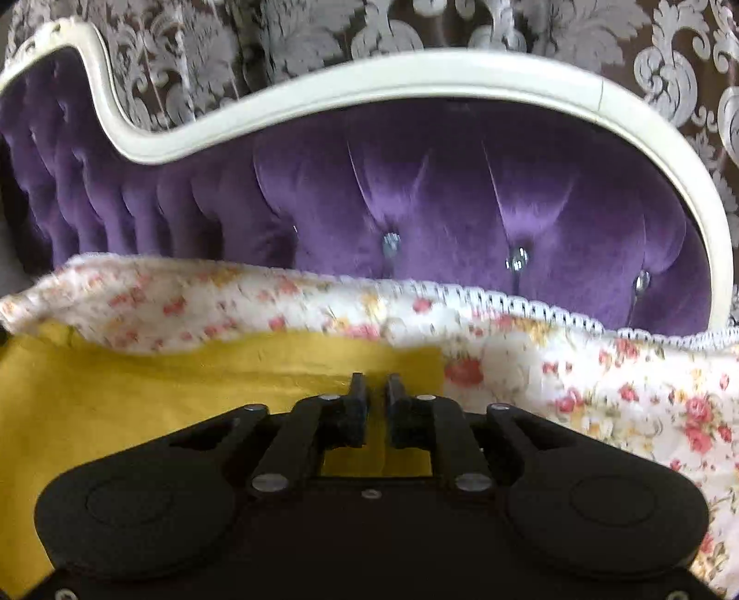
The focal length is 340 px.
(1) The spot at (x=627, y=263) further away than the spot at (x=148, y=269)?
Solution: no
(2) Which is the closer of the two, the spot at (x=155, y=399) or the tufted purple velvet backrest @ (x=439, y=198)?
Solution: the spot at (x=155, y=399)
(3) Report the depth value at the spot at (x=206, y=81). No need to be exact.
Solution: ~30 cm
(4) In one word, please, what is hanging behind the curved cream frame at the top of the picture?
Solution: Curtain
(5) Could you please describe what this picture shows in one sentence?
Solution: A black gripper is in front of a mustard-yellow cloth and a white floral fabric with lace trim, with a tufted purple velvet backrest in a curved cream frame and a patterned curtain behind them.
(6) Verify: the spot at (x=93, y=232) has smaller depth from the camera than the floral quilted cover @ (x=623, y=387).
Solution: no
